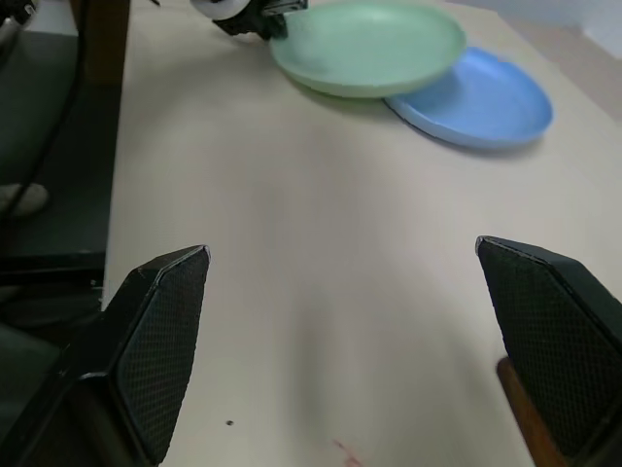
Question: Of pixel (502, 381) and pixel (593, 122), which sits deeper in the scene?
Answer: pixel (593, 122)

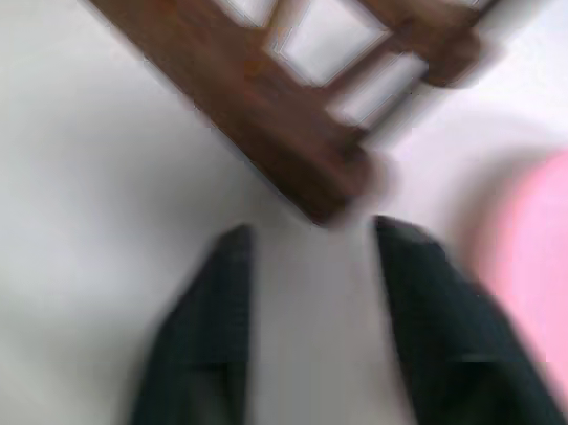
Question: Of pixel (268, 158) and pixel (520, 344), which sits deeper in the scene?
Answer: pixel (268, 158)

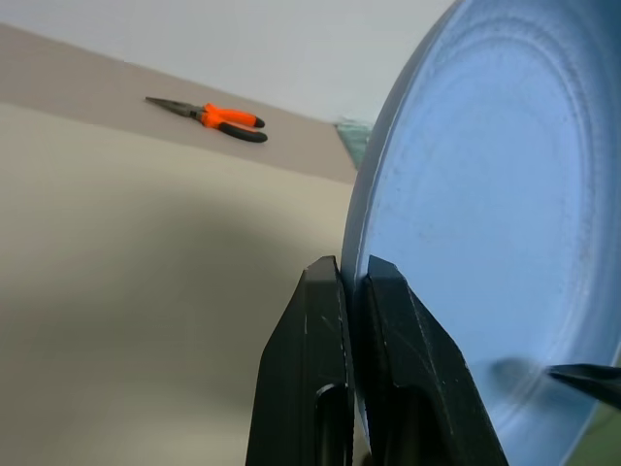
Question: Of pixel (265, 165) and pixel (559, 39), which sits deeper in the scene?
Answer: pixel (265, 165)

